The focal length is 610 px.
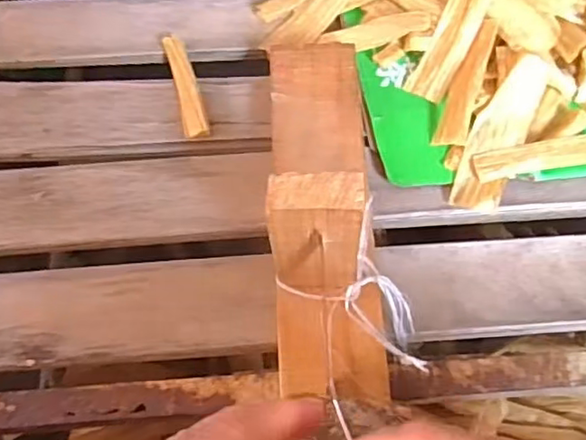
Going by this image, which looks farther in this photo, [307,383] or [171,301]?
[171,301]

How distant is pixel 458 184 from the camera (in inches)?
15.59

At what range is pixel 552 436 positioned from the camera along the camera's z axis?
1.325ft

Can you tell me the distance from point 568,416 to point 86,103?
1.297 feet

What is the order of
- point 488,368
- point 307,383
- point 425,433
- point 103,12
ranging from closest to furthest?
point 425,433 < point 307,383 < point 488,368 < point 103,12

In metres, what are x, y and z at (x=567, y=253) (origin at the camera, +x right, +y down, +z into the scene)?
(0.174, 0.021, 0.387)

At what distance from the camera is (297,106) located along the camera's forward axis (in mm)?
397

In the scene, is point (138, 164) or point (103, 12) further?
point (103, 12)

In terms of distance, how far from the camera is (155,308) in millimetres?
361

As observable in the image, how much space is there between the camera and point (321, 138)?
15.27 inches

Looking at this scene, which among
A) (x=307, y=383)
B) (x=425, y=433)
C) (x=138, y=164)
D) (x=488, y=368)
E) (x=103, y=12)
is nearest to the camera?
(x=425, y=433)

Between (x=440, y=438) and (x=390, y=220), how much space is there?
19.9cm

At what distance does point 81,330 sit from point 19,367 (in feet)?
0.129

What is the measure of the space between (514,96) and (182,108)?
0.219 metres

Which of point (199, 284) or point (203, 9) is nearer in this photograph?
point (199, 284)

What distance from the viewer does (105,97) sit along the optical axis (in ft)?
1.420

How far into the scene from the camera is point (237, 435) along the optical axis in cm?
21.9

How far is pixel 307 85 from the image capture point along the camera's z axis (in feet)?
1.326

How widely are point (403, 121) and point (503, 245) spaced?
0.104 meters

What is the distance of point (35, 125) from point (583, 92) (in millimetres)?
378

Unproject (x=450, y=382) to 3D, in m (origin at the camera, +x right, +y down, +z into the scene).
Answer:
(0.092, 0.094, 0.355)

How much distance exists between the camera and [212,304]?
0.366 metres

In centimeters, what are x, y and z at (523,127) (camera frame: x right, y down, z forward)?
(14.9, -6.0, 39.5)
